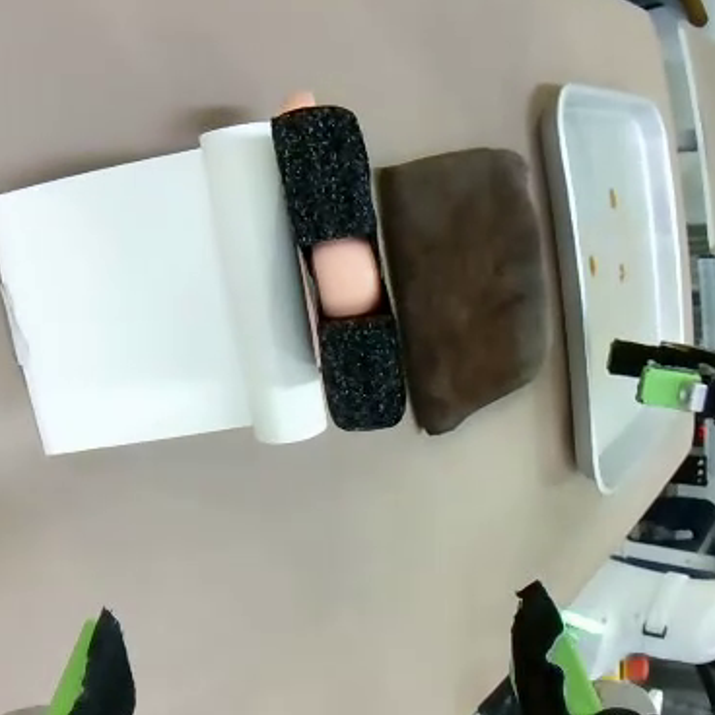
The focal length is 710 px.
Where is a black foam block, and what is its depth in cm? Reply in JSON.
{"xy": [319, 140], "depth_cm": 15.8}
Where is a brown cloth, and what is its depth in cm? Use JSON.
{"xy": [461, 230], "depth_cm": 42.3}
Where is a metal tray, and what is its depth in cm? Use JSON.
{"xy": [603, 136], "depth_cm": 59.6}
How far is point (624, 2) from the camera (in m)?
0.653
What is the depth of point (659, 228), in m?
0.698
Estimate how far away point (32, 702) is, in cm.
27.2
